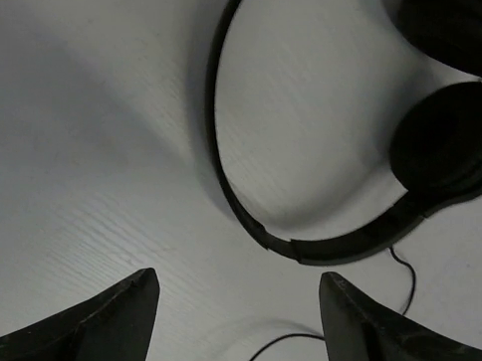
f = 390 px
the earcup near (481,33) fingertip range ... 167 millimeters
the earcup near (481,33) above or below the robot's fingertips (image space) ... above
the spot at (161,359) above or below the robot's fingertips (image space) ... below
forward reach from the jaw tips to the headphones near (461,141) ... 88 millimeters
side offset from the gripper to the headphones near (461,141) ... right: 116 millimeters
